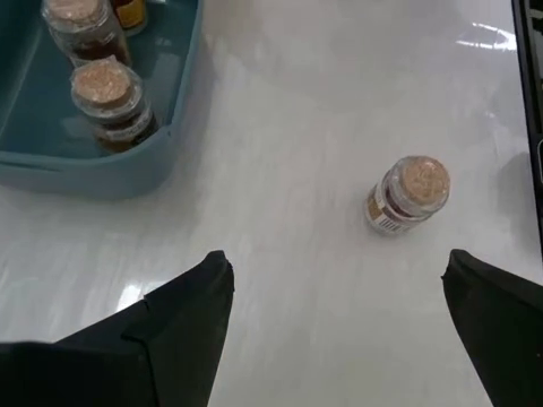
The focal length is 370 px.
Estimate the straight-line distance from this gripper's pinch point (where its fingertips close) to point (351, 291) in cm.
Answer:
13.4

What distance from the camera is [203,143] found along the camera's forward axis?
0.262 meters

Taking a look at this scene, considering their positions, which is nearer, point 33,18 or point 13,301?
point 13,301

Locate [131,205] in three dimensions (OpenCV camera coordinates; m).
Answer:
(-0.091, 0.001, 0.248)

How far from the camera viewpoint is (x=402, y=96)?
294 millimetres

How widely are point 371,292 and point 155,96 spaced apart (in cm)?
20.4

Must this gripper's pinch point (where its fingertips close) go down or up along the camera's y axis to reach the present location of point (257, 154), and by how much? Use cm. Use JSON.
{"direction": "up", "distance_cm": 5.5}

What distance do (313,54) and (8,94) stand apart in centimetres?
21.8

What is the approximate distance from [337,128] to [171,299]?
0.742 ft

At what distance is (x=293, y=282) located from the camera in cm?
23.2

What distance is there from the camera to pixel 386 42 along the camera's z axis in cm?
31.3

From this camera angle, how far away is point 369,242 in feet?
0.807

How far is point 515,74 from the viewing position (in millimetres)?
320

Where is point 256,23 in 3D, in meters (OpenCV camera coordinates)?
(-0.012, -0.149, 0.305)

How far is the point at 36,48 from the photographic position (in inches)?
10.90

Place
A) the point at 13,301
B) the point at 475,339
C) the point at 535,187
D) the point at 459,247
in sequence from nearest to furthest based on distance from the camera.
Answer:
the point at 475,339 < the point at 13,301 < the point at 459,247 < the point at 535,187

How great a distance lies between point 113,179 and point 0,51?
14.1 cm

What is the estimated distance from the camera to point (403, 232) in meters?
0.243

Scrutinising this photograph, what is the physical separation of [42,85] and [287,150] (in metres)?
0.174

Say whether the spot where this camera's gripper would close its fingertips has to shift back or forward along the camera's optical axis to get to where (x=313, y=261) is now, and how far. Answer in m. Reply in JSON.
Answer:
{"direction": "forward", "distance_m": 0.130}

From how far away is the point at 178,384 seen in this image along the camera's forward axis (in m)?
0.071

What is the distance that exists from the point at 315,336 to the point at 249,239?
0.241 feet

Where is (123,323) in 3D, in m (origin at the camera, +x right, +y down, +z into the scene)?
(-0.026, 0.021, 0.066)

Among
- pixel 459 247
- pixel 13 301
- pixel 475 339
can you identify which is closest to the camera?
pixel 475 339

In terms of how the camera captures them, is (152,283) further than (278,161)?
No

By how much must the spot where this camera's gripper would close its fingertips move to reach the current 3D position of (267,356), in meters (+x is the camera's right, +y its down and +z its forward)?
(-0.022, 0.070, 0.107)

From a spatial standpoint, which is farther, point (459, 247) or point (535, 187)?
point (535, 187)
